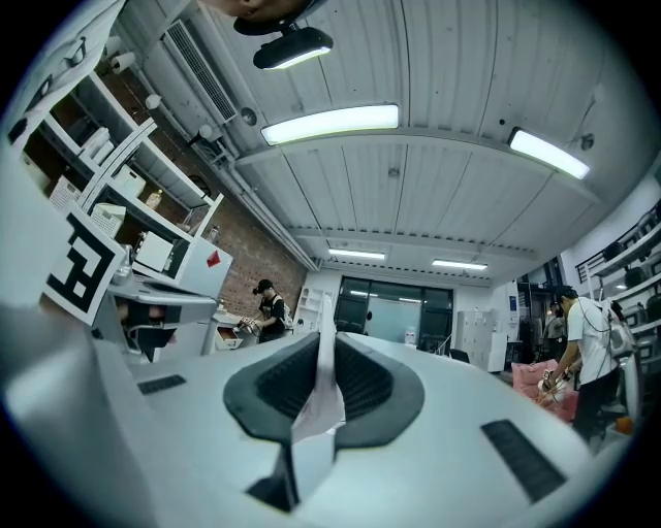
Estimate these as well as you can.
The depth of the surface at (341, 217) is 9.2 feet.
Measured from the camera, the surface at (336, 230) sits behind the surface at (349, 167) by 4.6 feet.
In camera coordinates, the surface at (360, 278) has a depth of 15.5 feet.
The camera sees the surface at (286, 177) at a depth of 7.2 feet.
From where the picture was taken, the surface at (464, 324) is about 9.9 feet away.
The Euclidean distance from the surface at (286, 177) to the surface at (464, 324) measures 16.4 feet.
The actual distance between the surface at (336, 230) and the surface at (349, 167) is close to 5.0 feet.
